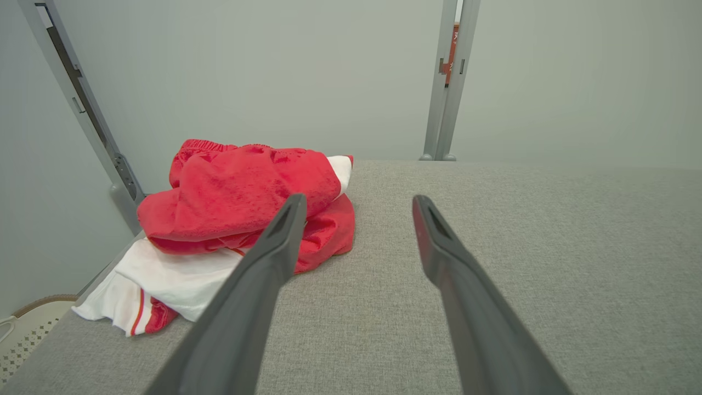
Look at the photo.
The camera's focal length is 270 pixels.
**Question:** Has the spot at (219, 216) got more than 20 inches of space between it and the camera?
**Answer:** No

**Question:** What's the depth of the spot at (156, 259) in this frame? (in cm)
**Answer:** Approximately 23.8 centimetres.

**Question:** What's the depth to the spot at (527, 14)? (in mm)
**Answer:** That's 583 millimetres.

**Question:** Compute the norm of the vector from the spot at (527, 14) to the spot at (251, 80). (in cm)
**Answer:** I get 67.7 centimetres.

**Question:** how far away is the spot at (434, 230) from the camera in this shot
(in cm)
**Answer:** The camera is 8.7 centimetres from the spot at (434, 230).

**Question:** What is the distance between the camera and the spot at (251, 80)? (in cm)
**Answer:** It's roughly 69.6 centimetres from the lens.

